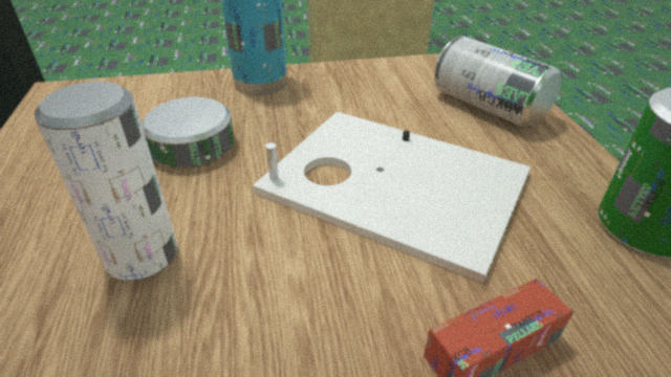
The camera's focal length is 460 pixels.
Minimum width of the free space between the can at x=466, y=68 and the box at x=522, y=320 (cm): 22
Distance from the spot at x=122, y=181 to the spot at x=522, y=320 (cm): 25
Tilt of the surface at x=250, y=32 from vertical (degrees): 0
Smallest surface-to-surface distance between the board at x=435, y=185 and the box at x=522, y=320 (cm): 3
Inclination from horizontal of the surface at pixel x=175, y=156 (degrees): 90
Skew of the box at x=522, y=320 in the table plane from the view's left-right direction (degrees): 27
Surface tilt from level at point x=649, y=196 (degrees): 90
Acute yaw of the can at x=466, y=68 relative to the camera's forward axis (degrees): 41
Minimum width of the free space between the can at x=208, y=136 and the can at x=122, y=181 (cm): 8
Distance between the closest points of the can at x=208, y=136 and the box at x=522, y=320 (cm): 27
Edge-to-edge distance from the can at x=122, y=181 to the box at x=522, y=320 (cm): 19
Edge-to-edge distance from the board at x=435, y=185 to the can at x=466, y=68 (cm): 6
